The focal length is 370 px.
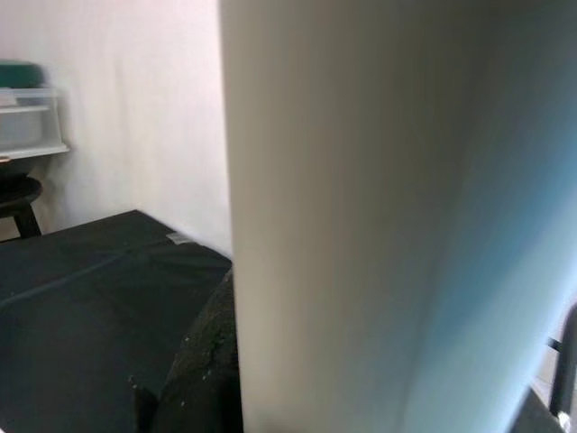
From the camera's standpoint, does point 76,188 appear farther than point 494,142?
Yes

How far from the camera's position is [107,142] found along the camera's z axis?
0.830m

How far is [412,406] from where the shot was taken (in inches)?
2.48

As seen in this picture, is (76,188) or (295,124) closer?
(295,124)

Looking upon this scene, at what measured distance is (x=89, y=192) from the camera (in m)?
0.920

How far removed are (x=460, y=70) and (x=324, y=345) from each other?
0.042 m

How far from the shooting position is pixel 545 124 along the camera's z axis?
0.045 metres

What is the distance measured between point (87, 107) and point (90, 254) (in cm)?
33.4

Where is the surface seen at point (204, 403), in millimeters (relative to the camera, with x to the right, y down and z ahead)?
(-15, 32, 62)

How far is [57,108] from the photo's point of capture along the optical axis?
2.907ft

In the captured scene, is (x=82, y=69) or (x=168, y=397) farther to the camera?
(x=82, y=69)

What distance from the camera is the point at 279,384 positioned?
0.062 metres

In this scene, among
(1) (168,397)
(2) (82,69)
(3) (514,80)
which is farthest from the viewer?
(2) (82,69)

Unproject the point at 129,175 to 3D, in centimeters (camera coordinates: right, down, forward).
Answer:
(-36.1, -9.2, 82.7)

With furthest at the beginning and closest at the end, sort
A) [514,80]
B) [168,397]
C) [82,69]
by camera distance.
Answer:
[82,69], [168,397], [514,80]

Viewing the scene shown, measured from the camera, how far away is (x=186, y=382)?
0.212 feet

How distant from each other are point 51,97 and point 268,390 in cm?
105.1

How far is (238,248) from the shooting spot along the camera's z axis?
0.060m

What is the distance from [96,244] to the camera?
803mm

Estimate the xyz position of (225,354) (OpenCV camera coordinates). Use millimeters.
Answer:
(-12, 25, 67)

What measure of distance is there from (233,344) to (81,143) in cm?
96.6

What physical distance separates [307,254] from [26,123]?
3.417ft
